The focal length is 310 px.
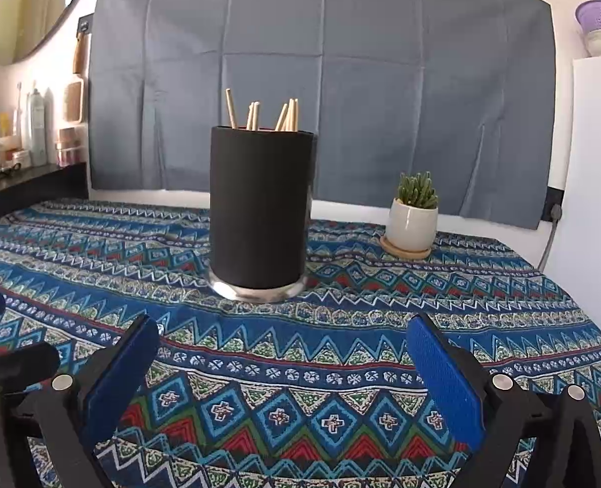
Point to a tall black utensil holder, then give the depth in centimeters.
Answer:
[260,208], 27.3 centimeters

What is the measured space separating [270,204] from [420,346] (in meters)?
0.199

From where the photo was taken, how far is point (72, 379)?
58mm

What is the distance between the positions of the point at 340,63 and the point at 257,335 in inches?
20.91

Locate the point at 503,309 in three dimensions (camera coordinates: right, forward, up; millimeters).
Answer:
(246, 308, -81)

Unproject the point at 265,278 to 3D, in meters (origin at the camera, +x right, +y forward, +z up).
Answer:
(-0.034, 0.300, -0.034)

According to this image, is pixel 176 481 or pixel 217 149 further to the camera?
pixel 217 149

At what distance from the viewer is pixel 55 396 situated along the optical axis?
0.051 m

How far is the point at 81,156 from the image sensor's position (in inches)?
24.75

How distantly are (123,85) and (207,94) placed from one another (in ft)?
0.750

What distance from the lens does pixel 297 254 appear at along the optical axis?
0.312 meters

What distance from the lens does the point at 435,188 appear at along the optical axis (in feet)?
2.021

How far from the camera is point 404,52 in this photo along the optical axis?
0.514 metres

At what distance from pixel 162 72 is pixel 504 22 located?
80.2cm

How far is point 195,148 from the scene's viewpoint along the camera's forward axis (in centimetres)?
61.8

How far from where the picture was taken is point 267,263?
11.61 inches

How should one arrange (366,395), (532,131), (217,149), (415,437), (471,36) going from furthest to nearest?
(532,131)
(471,36)
(217,149)
(366,395)
(415,437)

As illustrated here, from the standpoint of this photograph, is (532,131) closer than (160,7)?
No

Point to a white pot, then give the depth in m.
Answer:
(413,218), 0.413 m
